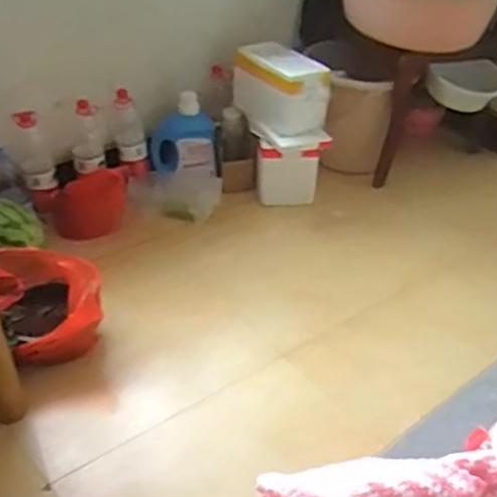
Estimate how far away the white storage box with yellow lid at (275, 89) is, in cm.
185.5
